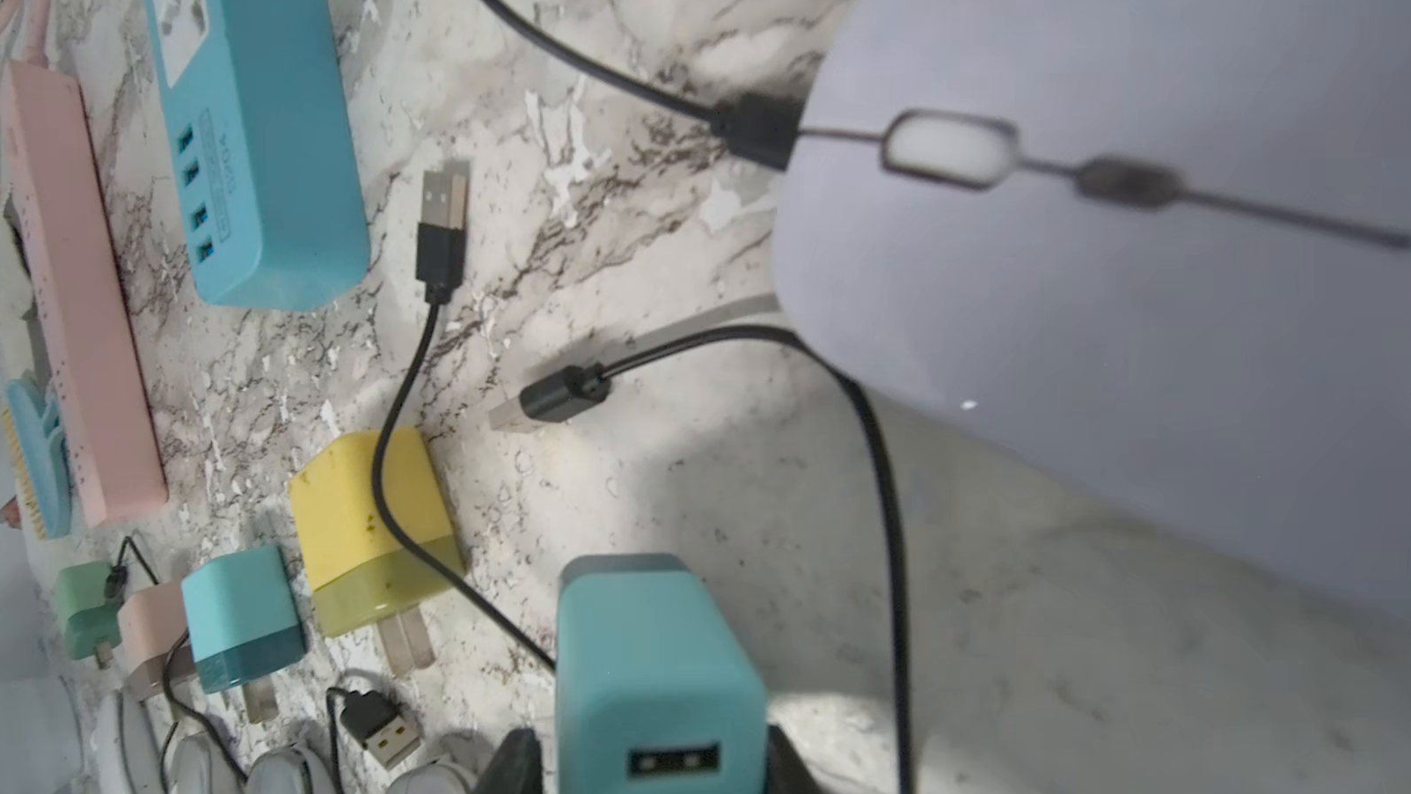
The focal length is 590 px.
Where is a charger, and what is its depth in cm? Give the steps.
Position in the image: (660, 687)
Endpoints: (558, 759), (764, 754)
Size in the image = sqrt((764 - 558)^2 + (759 - 754)^2) = 206 px
Actual size: about 2.6 cm
Depth = focal length * actual size / size in the image = 590 * 2.6 / 206 = 7.4 cm
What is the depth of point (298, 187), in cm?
16.4
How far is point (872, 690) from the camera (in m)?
0.104
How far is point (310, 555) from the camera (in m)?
0.166
